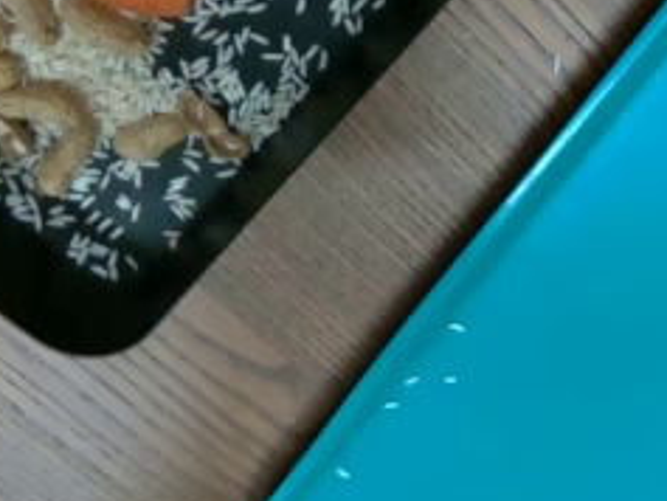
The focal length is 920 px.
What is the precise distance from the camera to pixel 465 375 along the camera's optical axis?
0.33 meters

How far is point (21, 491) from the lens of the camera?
35.6cm

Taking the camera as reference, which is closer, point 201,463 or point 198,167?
point 198,167

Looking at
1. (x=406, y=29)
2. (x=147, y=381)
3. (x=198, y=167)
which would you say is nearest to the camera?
(x=406, y=29)

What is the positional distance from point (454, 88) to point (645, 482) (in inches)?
6.74

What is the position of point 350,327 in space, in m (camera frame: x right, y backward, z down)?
(0.007, -0.332, 0.028)

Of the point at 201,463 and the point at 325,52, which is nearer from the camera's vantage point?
the point at 325,52

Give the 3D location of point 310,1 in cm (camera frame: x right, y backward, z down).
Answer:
(-0.7, -29.2, -7.9)

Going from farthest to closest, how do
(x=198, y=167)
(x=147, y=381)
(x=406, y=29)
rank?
(x=147, y=381)
(x=198, y=167)
(x=406, y=29)

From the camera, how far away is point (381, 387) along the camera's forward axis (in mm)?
332

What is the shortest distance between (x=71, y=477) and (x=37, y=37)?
164mm

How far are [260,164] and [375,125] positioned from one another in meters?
0.04

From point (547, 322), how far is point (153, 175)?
147 millimetres

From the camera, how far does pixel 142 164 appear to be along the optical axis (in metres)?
0.31

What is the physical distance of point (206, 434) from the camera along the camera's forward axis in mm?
347

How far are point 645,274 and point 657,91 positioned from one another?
6.6 cm

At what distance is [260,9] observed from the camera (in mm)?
293

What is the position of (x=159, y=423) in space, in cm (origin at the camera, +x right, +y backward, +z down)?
(-6.4, -34.6, 6.4)

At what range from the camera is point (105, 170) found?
31.0cm

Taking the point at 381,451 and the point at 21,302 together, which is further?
the point at 381,451

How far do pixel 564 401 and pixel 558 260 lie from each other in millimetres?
56

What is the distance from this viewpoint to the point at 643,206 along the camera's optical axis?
0.31m

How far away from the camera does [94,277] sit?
32.3 cm
